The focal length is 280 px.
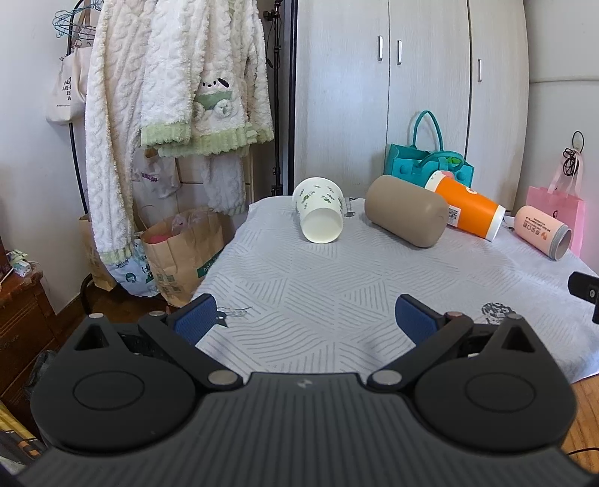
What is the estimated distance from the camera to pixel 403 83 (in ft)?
2.856

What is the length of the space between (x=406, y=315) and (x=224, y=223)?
1164 millimetres

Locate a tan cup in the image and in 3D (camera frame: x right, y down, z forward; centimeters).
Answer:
[406, 217], at (13.3, -1.7, 34.1)

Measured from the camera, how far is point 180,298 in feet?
3.144

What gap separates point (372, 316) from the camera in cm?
23.3

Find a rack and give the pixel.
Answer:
[277,125]

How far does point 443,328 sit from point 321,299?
17.9cm

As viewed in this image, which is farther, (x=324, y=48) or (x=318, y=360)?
(x=324, y=48)

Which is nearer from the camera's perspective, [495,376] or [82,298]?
[495,376]

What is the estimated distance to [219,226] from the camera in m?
1.085

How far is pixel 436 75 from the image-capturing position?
847mm

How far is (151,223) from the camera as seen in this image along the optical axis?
1.260m

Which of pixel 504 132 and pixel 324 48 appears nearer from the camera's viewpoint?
pixel 324 48

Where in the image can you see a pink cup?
(543, 232)

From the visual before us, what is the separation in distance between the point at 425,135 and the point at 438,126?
6.6 centimetres

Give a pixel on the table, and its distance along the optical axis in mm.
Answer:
(337, 300), 255 mm

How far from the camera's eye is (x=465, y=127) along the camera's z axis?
36.45 inches

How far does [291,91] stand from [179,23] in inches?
18.02

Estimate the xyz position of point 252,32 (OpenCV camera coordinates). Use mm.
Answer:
(-158, -633, 722)

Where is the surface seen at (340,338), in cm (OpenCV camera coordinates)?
(3.0, 8.5, 20.8)

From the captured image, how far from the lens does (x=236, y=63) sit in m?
0.686
